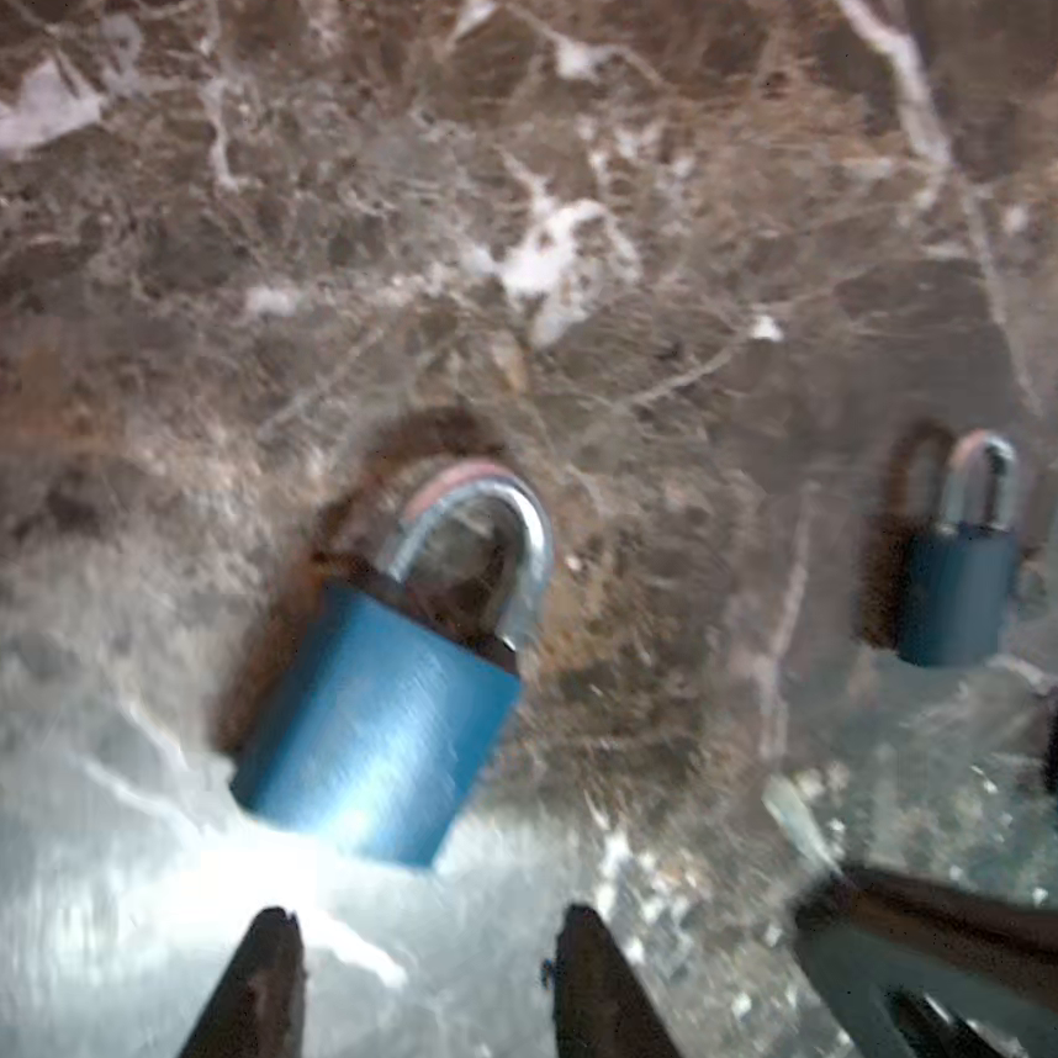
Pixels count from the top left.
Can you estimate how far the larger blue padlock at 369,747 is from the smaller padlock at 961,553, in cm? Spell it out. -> Eighteen centimetres.
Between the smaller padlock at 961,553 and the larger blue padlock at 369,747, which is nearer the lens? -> The larger blue padlock.
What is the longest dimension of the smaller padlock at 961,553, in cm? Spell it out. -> Six centimetres.
